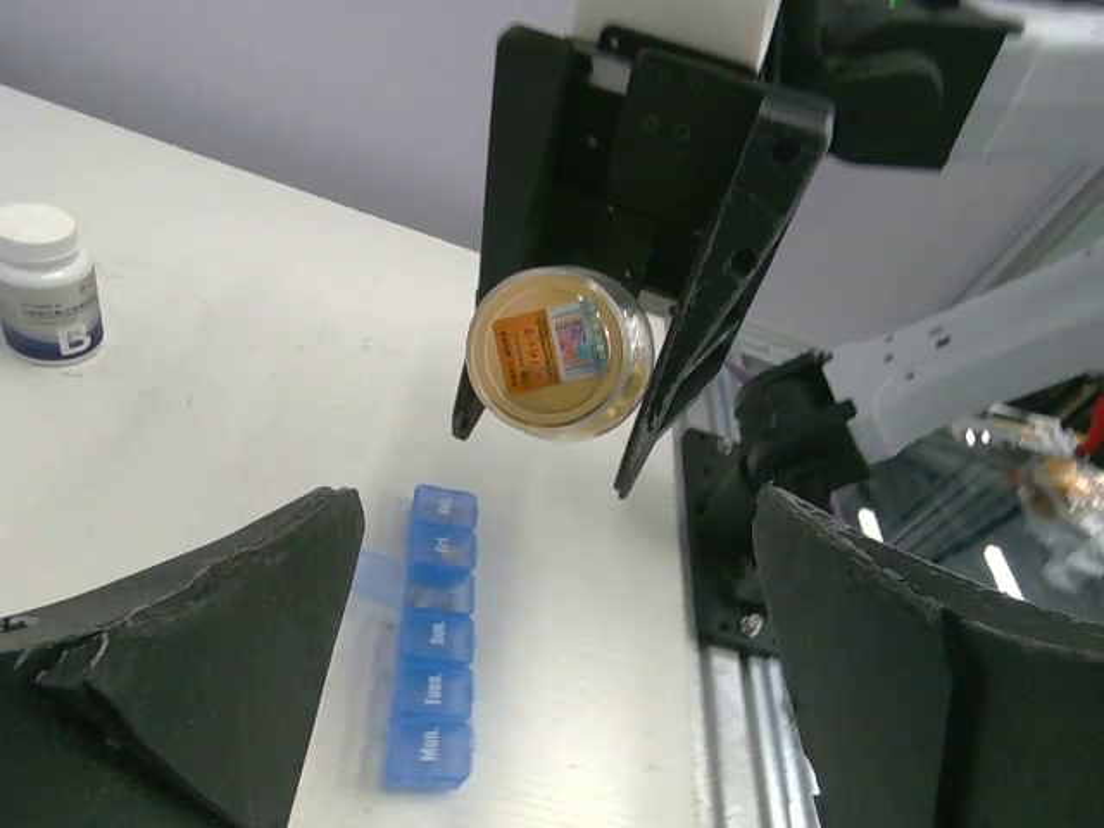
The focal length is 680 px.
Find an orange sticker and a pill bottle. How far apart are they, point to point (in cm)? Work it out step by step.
Orange sticker: pixel (523, 340), depth ≈ 15.9 cm
Pill bottle: pixel (52, 323), depth ≈ 38.9 cm
Offset in the image plane ≈ 28.7 cm
Depth offset = 38.9 - 15.9 = 23.0 cm
Distance = √(offset in the image plane² + depth offset²) = √(28.7² + 23.0²) = 36.8 cm
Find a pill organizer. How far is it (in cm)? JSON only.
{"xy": [432, 746], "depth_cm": 31.4}
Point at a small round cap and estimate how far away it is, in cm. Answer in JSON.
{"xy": [37, 232], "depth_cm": 36.3}
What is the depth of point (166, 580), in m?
0.090
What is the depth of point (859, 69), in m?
0.250
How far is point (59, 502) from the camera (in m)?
0.357
